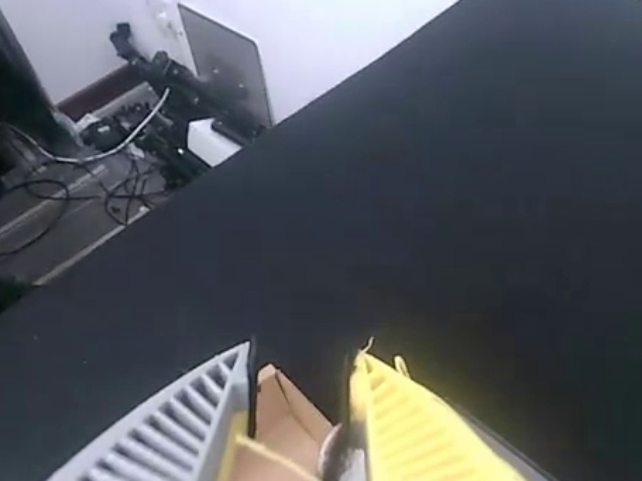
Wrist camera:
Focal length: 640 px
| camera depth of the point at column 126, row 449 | 9.4 cm |
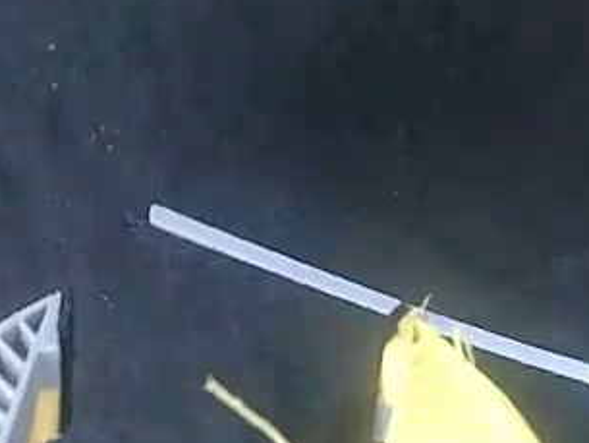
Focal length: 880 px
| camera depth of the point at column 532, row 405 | 16.9 cm |
